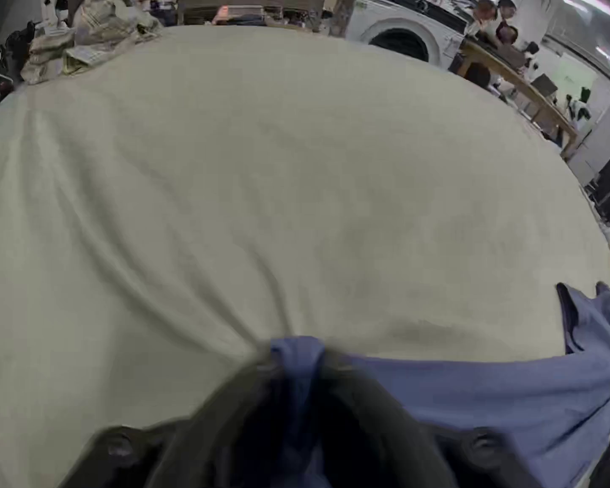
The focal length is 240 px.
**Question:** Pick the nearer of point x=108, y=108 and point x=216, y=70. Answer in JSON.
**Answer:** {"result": "point x=108, y=108"}

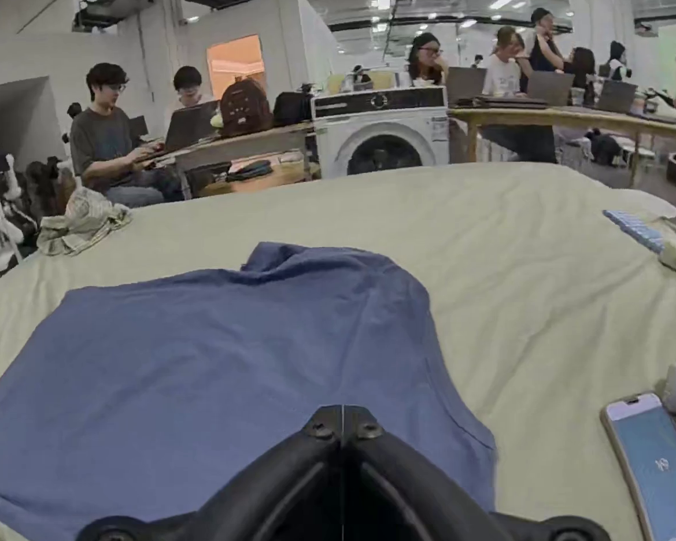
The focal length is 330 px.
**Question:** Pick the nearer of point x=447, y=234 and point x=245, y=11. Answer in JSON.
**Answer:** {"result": "point x=447, y=234"}

